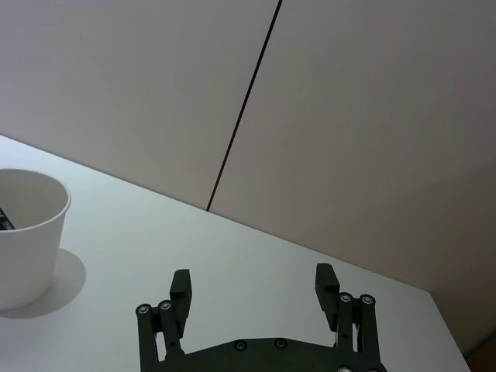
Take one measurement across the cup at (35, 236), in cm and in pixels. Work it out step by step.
True span ≈ 12.6 cm
Endpoints: (35, 172), (35, 299)
Apparent span = 299 - 172 = 127 px
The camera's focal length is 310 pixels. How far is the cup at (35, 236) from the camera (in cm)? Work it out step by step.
Distance = focal length · true span / apparent span = 310 · 12.6 / 127 = 30.8 cm
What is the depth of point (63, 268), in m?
0.348
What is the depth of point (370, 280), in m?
0.533
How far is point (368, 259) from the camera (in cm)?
54.1
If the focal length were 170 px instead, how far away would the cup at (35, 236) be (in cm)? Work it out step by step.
Distance = focal length · true span / apparent span = 170 · 12.6 / 127 = 16.9 cm
